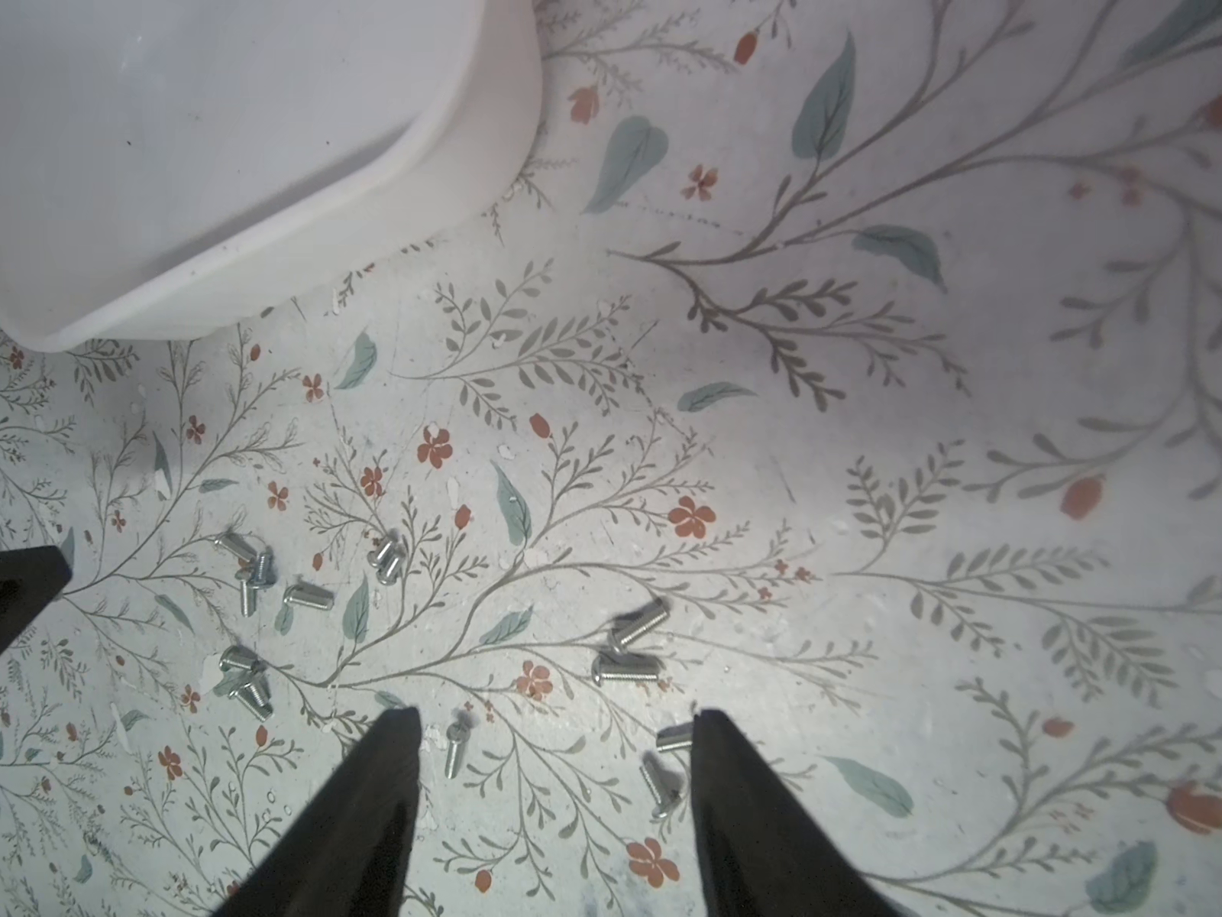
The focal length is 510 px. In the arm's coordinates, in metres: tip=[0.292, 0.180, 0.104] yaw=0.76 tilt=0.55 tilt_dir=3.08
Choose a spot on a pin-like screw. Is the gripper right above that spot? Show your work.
Pin-like screw: pixel (636, 666)
Going straight down, the gripper lands at: (657, 583)
Offset right in the image ≈ -0.006 m
Offset up in the image ≈ -0.028 m
Image right, in the arm's axes = (cos(yaw), sin(yaw)) = (cos(0.76), sin(0.76)) = (0.725, 0.689)
Image up, in the arm's axes = (-sin(yaw), cos(yaw)) = (-0.689, 0.725)
Move = offset right × image right + offset up × image up = -0.006 × (0.725, 0.689) + (-0.028) × (-0.689, 0.725) = (0.015, -0.024) m
Goal = tip + move = (0.292, 0.180) + (0.015, -0.024) = (0.307, 0.156) m
Distance to move = √(0.015² + (-0.024)²) = 0.028 m
Lined up (within 0.02 m)? 0.028 ≥ 0.02, so no
